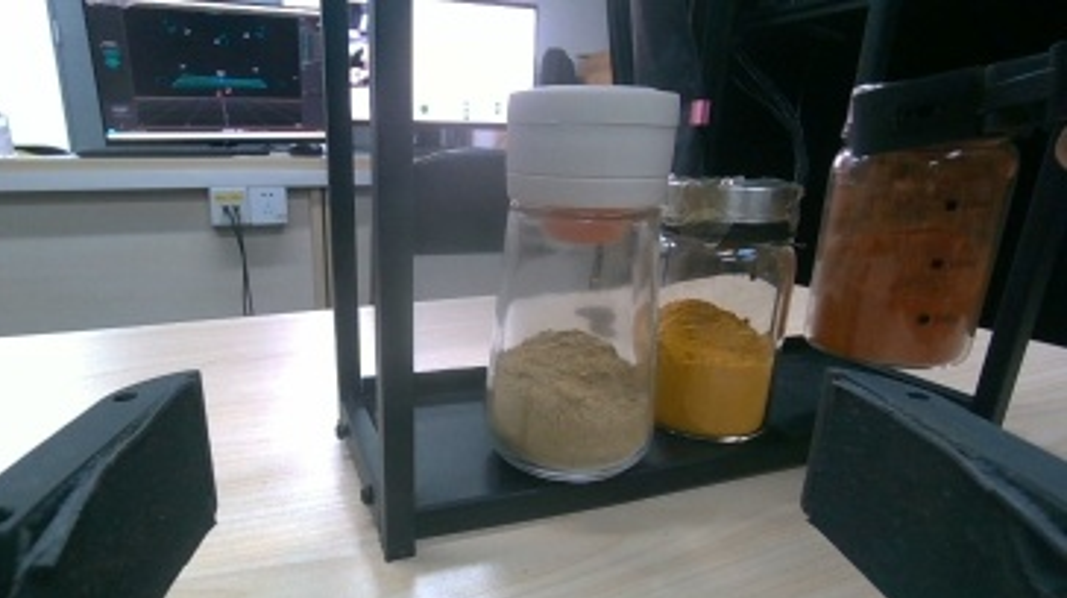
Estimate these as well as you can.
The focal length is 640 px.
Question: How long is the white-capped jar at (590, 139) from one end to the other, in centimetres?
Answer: I'd guess 15.1 centimeters.

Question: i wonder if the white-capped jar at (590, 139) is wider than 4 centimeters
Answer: Yes.

